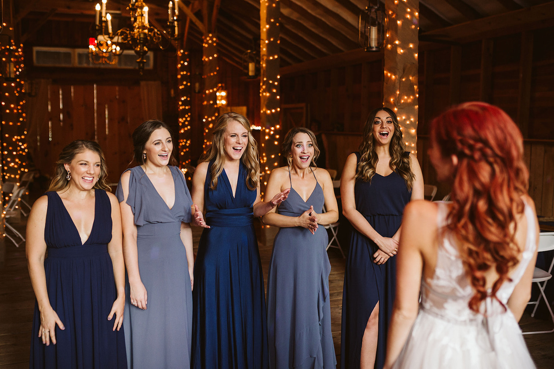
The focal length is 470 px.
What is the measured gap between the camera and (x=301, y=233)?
2551mm

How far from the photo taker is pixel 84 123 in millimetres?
12914

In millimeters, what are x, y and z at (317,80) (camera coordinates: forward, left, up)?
(10914, -957, 2445)

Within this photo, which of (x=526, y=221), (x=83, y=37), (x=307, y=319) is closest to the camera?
(x=526, y=221)

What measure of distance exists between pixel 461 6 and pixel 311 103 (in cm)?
538

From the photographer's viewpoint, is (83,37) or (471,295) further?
(83,37)

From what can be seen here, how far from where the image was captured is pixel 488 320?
4.27ft

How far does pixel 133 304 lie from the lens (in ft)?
7.38

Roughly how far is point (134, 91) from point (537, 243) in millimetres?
13079

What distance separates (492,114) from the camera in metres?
1.12

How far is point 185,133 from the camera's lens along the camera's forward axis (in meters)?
10.7

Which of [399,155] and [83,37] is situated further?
[83,37]

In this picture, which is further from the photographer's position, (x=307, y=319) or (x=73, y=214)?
(x=307, y=319)

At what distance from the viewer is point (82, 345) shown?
6.81 ft

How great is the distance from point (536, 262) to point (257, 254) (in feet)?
8.61

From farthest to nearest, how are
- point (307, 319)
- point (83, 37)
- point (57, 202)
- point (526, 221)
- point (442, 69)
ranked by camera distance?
1. point (83, 37)
2. point (442, 69)
3. point (307, 319)
4. point (57, 202)
5. point (526, 221)

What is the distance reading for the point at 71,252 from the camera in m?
2.07

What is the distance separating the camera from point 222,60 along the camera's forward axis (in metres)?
14.0

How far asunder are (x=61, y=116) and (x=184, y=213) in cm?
1176

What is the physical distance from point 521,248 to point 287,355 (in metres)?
1.66

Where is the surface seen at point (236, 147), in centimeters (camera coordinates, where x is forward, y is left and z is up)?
(248, 22, 20)

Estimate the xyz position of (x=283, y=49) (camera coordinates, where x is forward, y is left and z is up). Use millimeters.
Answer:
(11172, -146, 3230)

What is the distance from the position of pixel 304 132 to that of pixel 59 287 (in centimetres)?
144
